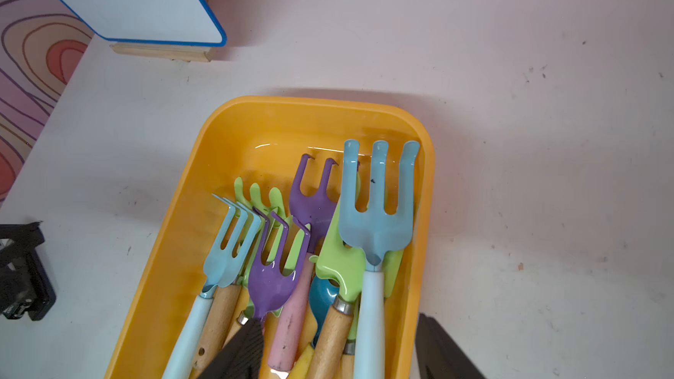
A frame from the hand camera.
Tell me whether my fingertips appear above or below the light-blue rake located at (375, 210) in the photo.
Below.

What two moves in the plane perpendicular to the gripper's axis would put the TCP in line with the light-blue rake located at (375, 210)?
2.6 cm right; 3.5 cm down.

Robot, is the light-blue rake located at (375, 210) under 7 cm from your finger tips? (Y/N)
N.

